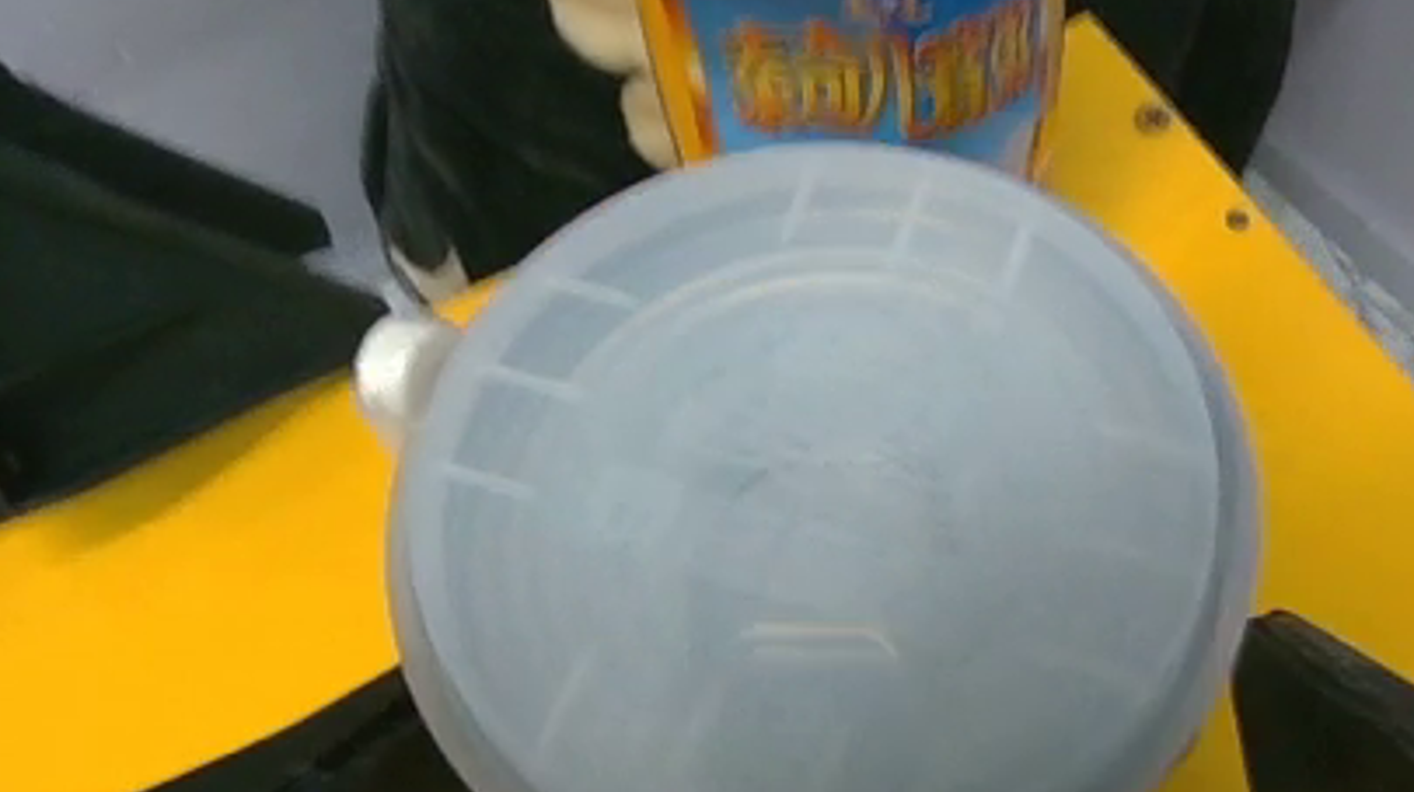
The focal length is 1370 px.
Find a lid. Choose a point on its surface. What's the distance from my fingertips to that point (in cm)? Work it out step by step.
Where the fingertips would meet: pixel (886, 633), depth ≈ 14.9 cm
Lid: pixel (822, 507), depth ≈ 10.2 cm
Forward = object depth - fingertip depth = 10.2 - 14.9 = -4.7 cm
Right of the fingertips ≈ -0.5 cm
Down from the fingertips ≈ -1.5 cm
Straight-line distance = √(forward² + right² + down²) = √((-4.7)² + (-0.5)² + (-1.5)²) = 5.0 cm
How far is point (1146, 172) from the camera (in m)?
0.297
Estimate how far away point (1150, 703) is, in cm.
9.7
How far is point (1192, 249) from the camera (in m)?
0.288
